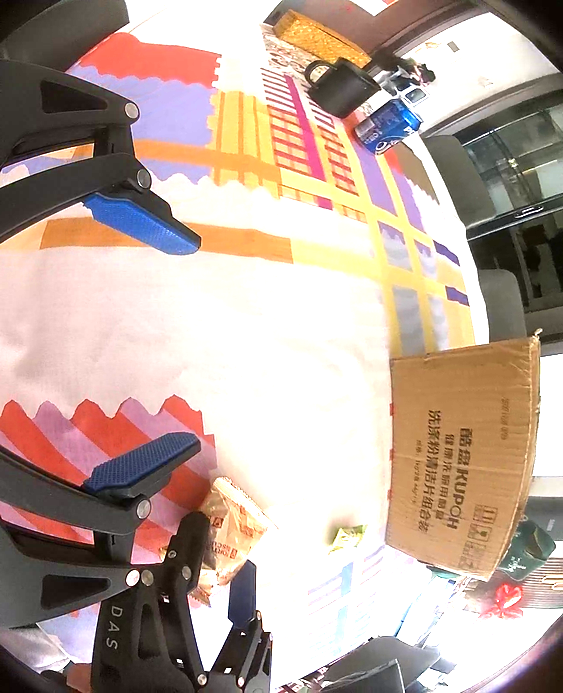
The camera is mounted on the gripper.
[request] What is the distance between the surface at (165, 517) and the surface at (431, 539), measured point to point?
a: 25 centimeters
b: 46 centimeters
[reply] a
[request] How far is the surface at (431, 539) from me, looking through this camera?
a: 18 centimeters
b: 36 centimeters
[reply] a
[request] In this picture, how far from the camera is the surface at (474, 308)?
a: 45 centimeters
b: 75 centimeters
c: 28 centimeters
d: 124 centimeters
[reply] a
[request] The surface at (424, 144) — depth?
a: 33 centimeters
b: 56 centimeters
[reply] b
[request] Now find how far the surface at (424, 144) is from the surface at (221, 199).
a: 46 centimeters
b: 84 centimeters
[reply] b
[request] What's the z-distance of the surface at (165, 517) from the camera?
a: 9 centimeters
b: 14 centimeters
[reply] b
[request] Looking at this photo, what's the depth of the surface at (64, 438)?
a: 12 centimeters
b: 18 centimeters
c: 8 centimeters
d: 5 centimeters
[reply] a
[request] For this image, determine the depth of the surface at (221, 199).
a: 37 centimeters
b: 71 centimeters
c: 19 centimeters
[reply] c
